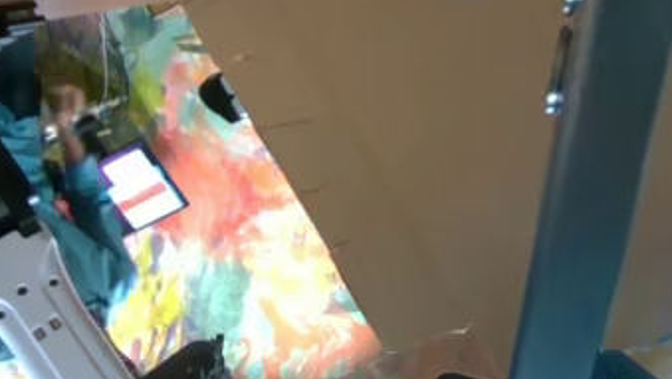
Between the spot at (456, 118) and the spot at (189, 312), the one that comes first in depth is the spot at (456, 118).
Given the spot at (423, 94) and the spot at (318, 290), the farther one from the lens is the spot at (318, 290).
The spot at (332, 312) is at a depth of 272 cm.
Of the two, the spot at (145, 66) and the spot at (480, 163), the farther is the spot at (145, 66).
